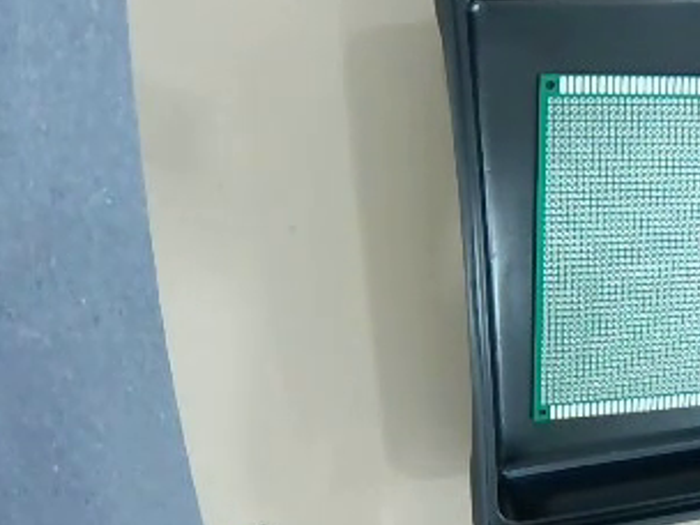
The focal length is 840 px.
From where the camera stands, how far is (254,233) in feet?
0.860

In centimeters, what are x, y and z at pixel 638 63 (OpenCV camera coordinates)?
(8.7, -6.2, 24.0)

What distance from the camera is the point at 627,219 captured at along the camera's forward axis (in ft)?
0.842

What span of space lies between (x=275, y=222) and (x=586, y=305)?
4.14 inches

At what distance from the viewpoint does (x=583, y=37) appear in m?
0.237

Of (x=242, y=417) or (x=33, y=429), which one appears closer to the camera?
(x=242, y=417)

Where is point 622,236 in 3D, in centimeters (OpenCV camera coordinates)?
(8.8, -0.9, 25.9)

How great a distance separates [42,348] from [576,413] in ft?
3.612

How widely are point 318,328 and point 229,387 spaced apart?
38 millimetres

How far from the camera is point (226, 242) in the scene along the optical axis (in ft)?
0.863

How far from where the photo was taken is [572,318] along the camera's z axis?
0.880ft

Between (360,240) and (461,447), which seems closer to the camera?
(360,240)

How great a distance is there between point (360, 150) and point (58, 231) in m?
1.006

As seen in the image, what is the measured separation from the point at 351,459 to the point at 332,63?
13.6 cm

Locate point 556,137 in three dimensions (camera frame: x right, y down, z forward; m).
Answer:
(0.063, -0.039, 0.248)

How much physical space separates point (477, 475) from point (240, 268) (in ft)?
0.328

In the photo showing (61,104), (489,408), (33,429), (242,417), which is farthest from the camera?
(33,429)

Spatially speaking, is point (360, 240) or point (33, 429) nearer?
point (360, 240)

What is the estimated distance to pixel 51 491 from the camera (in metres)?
1.312

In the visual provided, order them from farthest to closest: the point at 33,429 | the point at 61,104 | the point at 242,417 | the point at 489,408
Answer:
the point at 33,429 → the point at 61,104 → the point at 242,417 → the point at 489,408

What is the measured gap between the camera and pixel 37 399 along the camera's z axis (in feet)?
4.119

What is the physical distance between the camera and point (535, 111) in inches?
9.67

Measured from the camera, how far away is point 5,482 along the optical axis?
4.300 ft
